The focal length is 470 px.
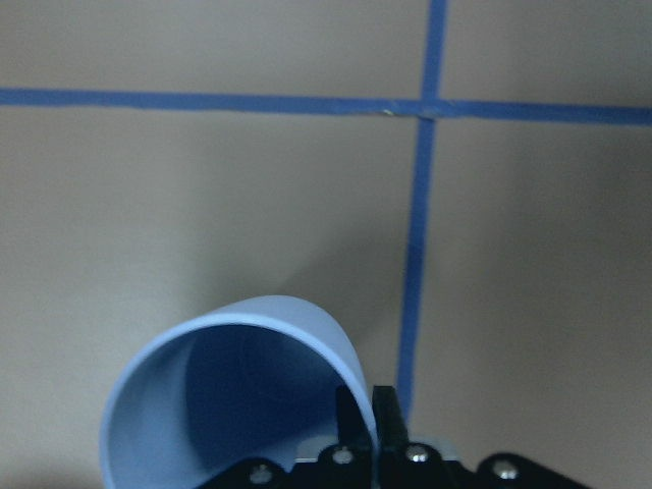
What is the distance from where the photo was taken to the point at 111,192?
0.823 feet

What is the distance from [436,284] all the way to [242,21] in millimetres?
171

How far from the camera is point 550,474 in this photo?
103mm

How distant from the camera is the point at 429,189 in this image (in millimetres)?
248

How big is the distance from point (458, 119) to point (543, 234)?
7.5 cm

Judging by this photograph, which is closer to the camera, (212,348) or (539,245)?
(212,348)

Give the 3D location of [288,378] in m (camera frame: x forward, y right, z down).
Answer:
(0.246, -0.021, 0.069)

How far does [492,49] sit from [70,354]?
27.5 cm

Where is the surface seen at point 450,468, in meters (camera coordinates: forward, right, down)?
(0.114, 0.029, 0.054)

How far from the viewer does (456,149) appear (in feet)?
0.808

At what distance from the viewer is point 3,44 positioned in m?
0.248

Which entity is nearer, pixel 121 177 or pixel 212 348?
pixel 212 348

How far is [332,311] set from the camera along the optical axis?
252mm

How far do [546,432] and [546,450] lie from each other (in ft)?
0.034

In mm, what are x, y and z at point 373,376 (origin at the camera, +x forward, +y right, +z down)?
(254, 24, 70)

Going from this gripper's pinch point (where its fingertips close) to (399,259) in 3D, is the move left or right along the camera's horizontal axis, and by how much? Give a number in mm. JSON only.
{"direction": "right", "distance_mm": 25}

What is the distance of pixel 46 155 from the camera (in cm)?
25.1

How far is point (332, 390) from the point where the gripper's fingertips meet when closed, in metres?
0.081

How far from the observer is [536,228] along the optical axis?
248 millimetres

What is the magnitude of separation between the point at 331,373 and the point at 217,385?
2.32 inches

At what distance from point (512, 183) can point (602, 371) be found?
0.365 feet

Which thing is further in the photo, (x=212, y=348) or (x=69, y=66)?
(x=69, y=66)

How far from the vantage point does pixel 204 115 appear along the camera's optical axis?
24.8cm

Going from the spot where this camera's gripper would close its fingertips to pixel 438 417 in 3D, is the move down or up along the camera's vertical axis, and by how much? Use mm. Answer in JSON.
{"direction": "down", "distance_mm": 34}

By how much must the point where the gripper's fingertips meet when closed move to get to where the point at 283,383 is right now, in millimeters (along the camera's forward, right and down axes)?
(86, -36, 14)
